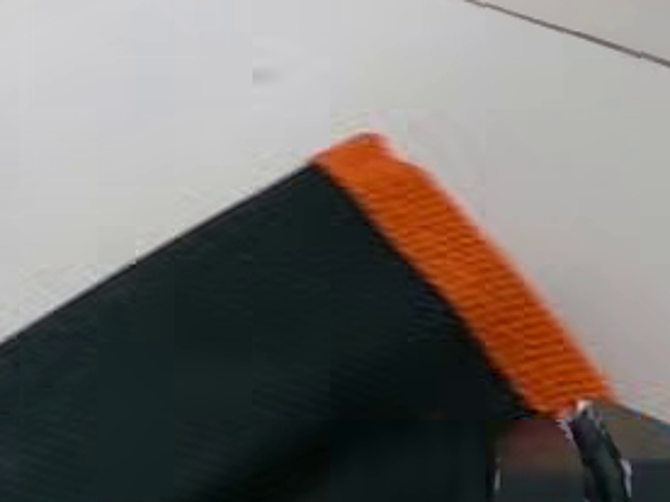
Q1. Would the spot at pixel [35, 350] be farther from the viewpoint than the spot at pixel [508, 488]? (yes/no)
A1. Yes.

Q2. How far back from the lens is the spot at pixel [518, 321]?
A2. 11.0 centimeters or so.

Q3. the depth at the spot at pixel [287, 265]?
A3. It's roughly 11.7 centimeters from the lens.

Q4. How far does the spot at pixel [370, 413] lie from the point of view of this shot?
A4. Somewhere near 10.5 centimeters.

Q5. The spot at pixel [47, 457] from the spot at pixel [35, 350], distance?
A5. Close to 1.8 centimeters.

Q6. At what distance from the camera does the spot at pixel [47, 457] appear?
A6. About 10.9 centimeters.

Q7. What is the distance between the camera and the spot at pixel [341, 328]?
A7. Estimated at 11.0 centimeters.

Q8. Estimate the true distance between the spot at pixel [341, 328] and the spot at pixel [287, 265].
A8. It comes to 1.2 centimeters.

